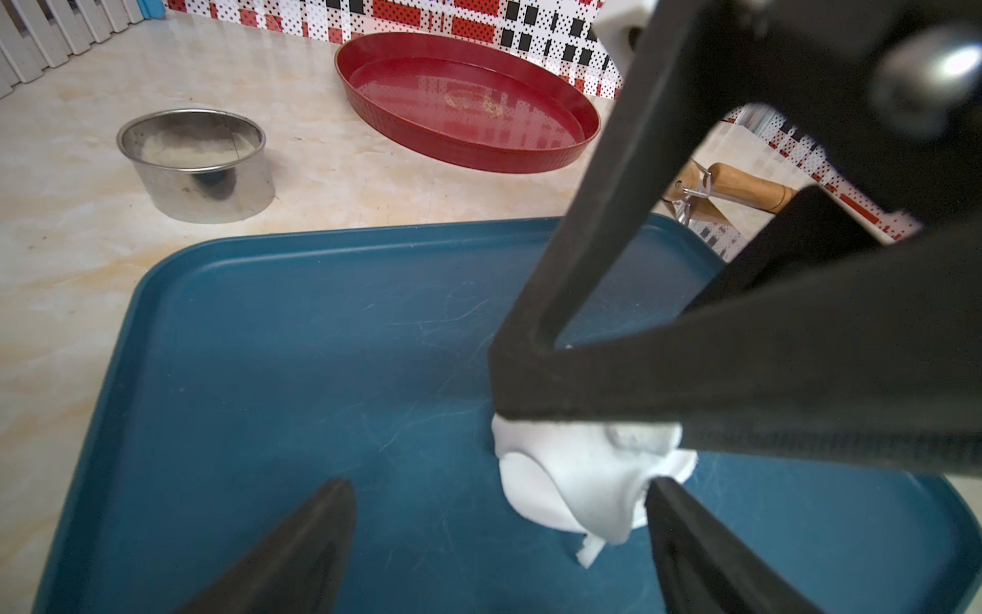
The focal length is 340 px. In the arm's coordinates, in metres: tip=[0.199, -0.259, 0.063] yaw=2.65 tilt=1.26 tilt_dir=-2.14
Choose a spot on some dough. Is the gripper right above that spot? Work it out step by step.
Dough: at (579, 478)
Spot straight below the gripper: (496, 497)
Error right in the picture ≈ 0.022 m
Error up in the picture ≈ 0.005 m
Picture right, in the arm's axes = (cos(yaw), sin(yaw)) = (cos(2.65), sin(2.65)) = (-0.882, 0.472)
Picture up, in the arm's axes = (-sin(yaw), cos(yaw)) = (-0.472, -0.882)
Move = error right · picture right + error up · picture up = 0.022 · (-0.882, 0.472) + 0.005 · (-0.472, -0.882) = (-0.022, 0.006) m
Goal = tip + move = (0.199, -0.259) + (-0.022, 0.006) = (0.177, -0.253) m
Length of the move = √((-0.022)² + 0.006²) = 0.023 m
Lined up (within 0.02 m)? 0.023 ≥ 0.02, so no
